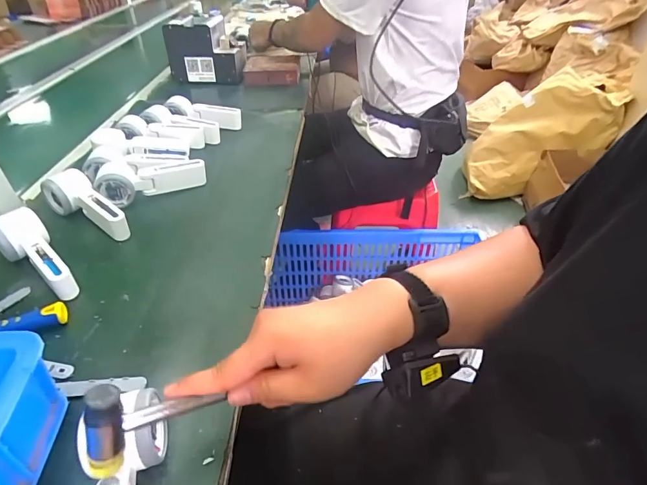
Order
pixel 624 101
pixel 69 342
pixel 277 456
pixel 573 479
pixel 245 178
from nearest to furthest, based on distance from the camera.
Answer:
pixel 573 479
pixel 69 342
pixel 277 456
pixel 245 178
pixel 624 101

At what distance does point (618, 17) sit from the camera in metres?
2.06

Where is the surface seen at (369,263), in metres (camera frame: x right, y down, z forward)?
(0.133, 0.062, 1.198)

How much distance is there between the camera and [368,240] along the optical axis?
1.11 meters

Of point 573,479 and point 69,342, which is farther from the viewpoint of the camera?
point 69,342

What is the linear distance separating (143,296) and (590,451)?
43.8 cm

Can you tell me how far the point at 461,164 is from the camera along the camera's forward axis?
207.5 cm

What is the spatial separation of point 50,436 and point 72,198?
349 mm

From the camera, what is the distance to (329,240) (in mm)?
1109

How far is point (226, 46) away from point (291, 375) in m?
0.96

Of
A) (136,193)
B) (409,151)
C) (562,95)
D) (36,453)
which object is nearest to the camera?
(36,453)

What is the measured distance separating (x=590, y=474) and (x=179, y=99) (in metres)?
0.84

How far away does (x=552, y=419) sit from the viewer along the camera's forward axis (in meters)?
0.25

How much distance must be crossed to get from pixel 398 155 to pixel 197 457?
0.86 m

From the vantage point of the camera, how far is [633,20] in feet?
6.70

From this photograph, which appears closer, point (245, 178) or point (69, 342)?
point (69, 342)

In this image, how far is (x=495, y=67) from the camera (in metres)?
2.52

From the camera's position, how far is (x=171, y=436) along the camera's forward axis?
33.4 centimetres

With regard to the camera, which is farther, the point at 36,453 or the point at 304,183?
the point at 304,183

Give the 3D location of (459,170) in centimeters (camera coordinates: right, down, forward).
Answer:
(68.3, -36.5, 208.0)

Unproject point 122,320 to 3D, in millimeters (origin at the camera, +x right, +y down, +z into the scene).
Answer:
(-230, 89, 436)

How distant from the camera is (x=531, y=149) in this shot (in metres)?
1.83

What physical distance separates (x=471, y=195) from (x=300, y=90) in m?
1.15
